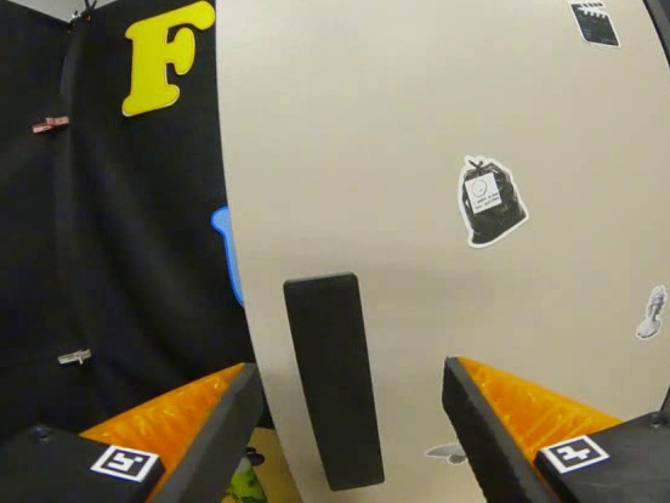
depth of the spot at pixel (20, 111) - 26.7 inches
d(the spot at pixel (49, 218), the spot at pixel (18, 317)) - 11.3 inches
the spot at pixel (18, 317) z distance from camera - 26.7 inches
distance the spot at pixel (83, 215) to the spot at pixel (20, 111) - 13.7 inches
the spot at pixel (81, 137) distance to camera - 31.4 inches
